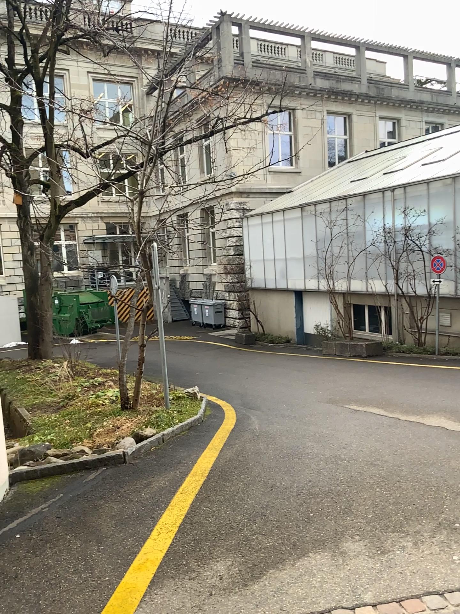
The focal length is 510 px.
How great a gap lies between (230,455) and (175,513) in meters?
1.35

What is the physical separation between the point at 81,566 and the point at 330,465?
2194 millimetres

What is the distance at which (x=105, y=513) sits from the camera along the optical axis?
11.2 feet

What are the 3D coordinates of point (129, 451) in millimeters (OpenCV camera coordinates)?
(-916, 1384, 4688)

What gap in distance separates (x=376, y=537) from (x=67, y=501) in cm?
213

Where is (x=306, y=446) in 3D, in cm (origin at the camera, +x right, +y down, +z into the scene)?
(73, 137, 478)

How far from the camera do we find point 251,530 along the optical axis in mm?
3117

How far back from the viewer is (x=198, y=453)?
462cm

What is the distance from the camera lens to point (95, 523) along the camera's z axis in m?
3.28

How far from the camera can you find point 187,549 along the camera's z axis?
9.53ft

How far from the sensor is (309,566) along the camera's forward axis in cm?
268

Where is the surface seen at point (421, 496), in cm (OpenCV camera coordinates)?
(133, 136, 353)

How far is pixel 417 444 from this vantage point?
15.4 feet

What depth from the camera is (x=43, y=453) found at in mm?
4520

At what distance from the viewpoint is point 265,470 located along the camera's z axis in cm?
420
